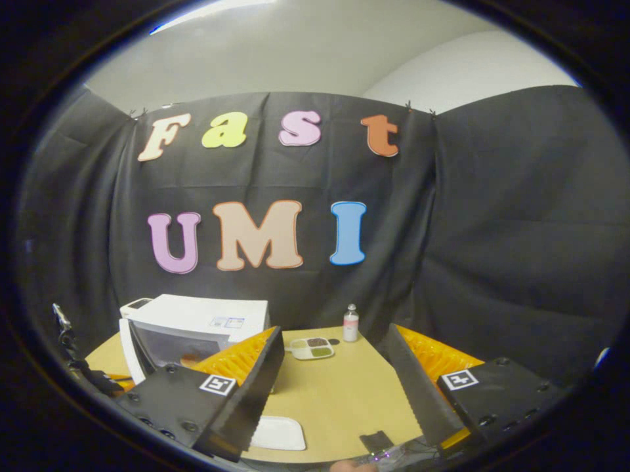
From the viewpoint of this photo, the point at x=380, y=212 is 0.960 m away.
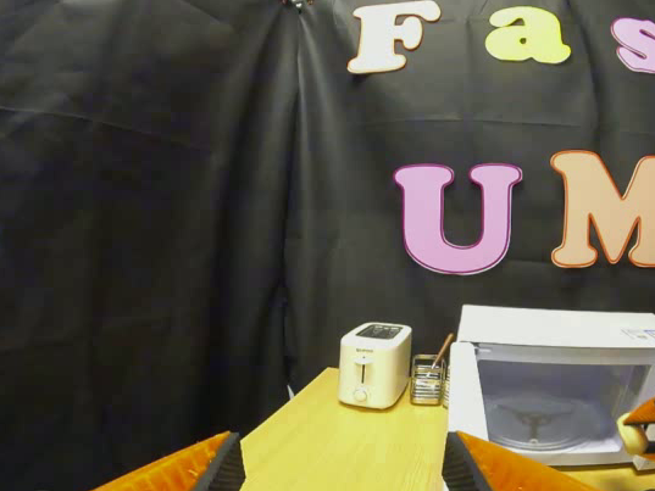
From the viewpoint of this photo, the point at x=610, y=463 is 0.393 m away.
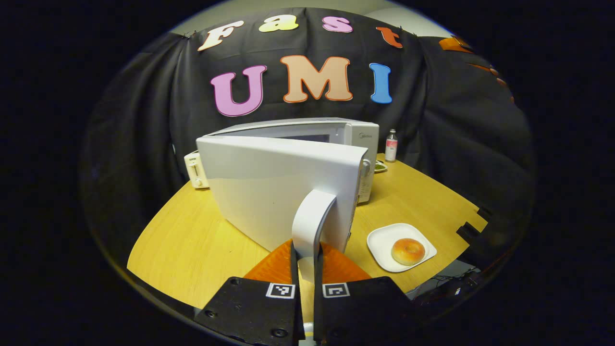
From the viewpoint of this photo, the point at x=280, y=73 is 0.586 m away.
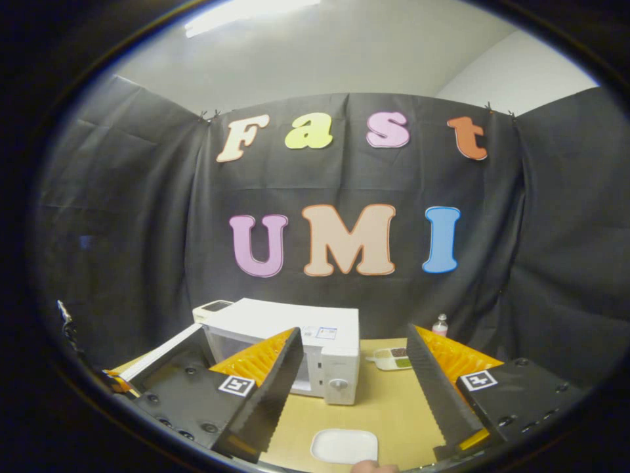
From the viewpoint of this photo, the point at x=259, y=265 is 0.918 m away.
